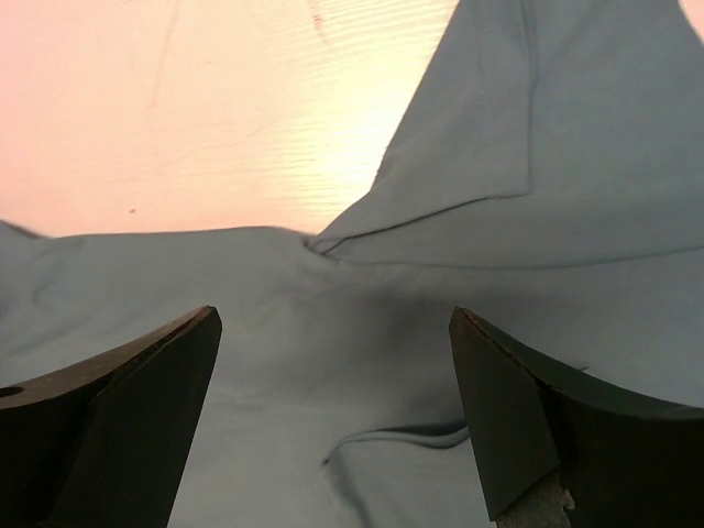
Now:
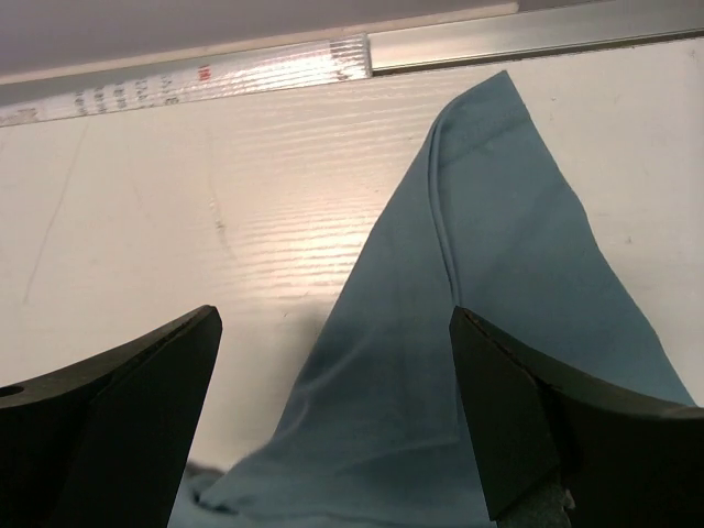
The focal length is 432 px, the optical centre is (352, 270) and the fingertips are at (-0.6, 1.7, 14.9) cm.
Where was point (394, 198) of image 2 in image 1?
out of view
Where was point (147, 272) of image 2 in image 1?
[255, 67]
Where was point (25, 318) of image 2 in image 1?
[157, 117]
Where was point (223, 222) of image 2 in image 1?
[320, 16]
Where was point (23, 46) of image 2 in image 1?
out of view
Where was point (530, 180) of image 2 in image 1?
out of view
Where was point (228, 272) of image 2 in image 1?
[326, 61]
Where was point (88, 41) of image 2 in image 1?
out of view
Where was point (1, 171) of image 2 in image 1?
out of view
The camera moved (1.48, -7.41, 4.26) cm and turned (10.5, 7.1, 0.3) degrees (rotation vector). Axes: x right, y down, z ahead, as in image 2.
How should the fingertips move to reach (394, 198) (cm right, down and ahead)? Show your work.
In image 1: out of view, so can't triangulate
Depth ≈ 20.3 cm
Right of the camera = (x − centre x) × depth ÷ focal length = (394 − 352) × 20.3 ÷ 432 = 2.0 cm
Down from the camera = (y − centre y) × depth ÷ focal length = (198 − 270) × 20.3 ÷ 432 = -3.4 cm
Offset = (right, down, depth) − fingertips = (2.0, -3.4, 20.3) − (-0.6, 1.7, 14.9) = (2.6, -5.1, 5.4) cm
Between the fingers? no
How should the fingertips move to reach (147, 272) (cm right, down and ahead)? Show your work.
In image 1: (255, 67)
Lens distortion: small
With the camera's turn undone = (255, 67) rotated by (-10.5, -7.1, -0.3) degrees = (204, 152)
Disparity in y = 152 − 272 = -120 px
Pixels from centre = 152 − 270 = -118 px
Depth = (focal length × move down − pixels from centre × move ahead) ÷ disparity = (432 × (-7.41) − (-118) × 4.26) ÷ (-120) = (-3201.12 − (-502.68)) ÷ (-120) = -2698.44 ÷ (-120) = 22.5 cm
Right of the camera = (x − centre x) × depth ÷ focal length = (147 − 352) × 22.5 ÷ 432 = -10.7 cm
Down from the camera = (y − centre y) × depth ÷ focal length = (272 − 270) × 22.5 ÷ 432 = 0.1 cm
Offset = (right, down, depth) − fingertips = (-10.7, 0.1, 22.5) − (-0.6, 1.7, 14.9) = (-10.1, -1.6, 7.6) cm
Between the fingers? no
